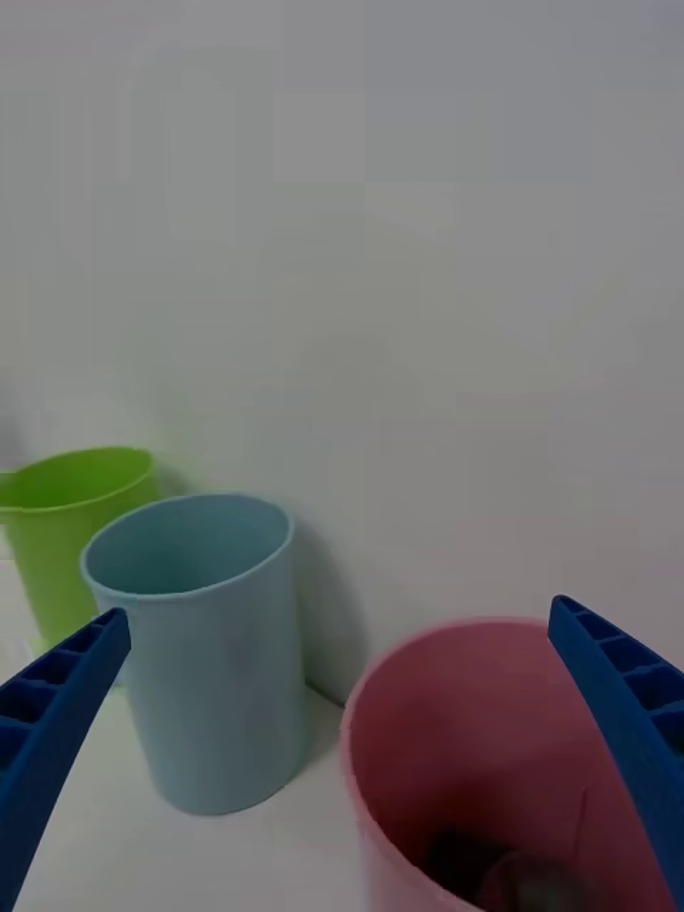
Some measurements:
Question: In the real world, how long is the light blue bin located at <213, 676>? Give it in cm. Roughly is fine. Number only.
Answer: 27

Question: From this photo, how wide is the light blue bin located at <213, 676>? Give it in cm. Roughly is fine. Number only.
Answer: 14

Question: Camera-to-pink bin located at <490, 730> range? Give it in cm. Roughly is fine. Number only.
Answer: 34

